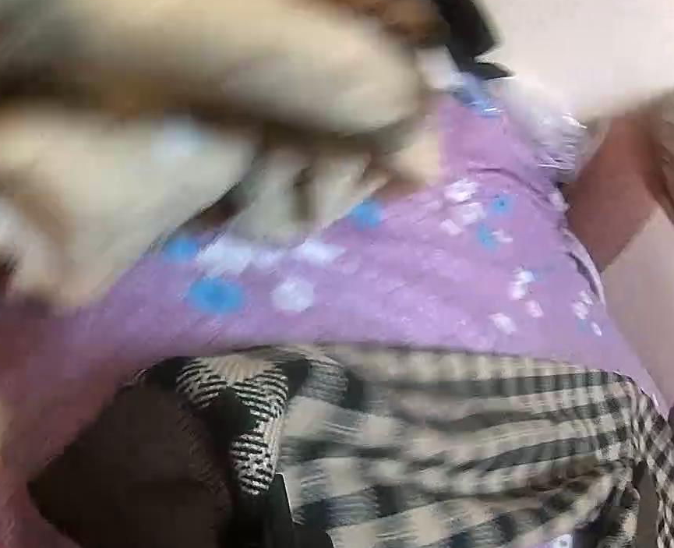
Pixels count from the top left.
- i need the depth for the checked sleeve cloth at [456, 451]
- 0.196 meters
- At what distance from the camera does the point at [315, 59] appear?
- 0.135 meters
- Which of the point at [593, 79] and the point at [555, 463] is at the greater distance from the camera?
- the point at [593, 79]
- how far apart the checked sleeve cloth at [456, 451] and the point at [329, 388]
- 0.088 meters
